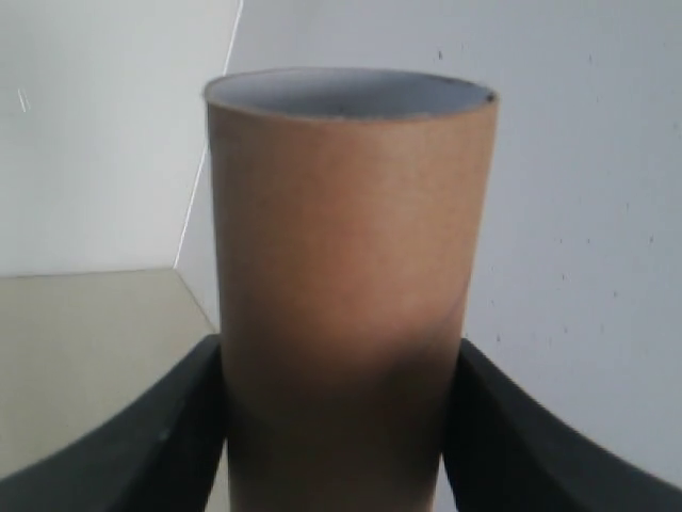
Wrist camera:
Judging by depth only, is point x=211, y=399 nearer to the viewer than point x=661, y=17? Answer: yes
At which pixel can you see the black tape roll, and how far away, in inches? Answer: black tape roll not visible
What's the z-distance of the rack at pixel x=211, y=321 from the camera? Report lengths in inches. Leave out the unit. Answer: rack not found
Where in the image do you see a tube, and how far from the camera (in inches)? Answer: x=352, y=288, 2.9 inches
